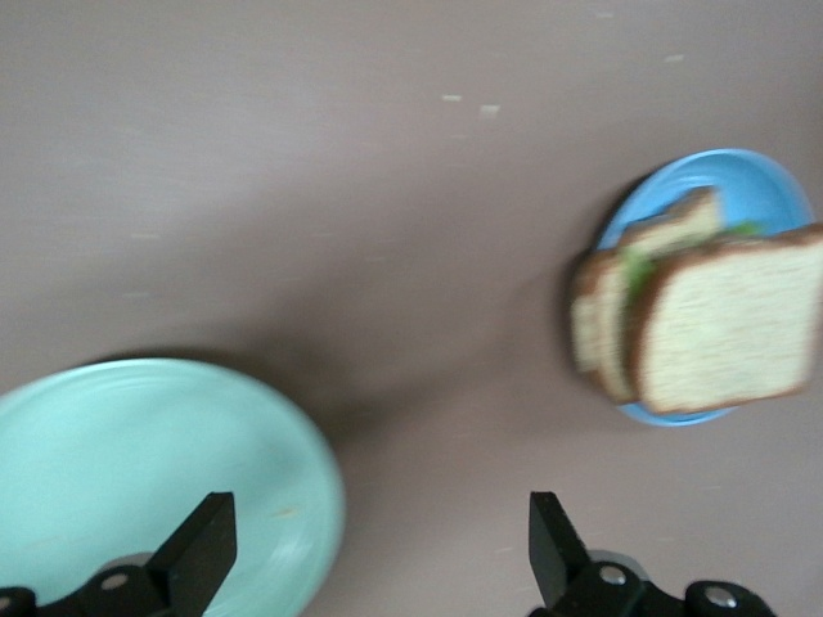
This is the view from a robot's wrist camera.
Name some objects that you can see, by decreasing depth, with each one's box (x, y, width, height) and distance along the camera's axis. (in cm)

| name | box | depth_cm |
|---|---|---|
| blue plate | [597, 149, 217, 278] | 36.2 |
| sandwich | [571, 188, 252, 226] | 29.1 |
| blue plate | [0, 359, 343, 258] | 27.1 |

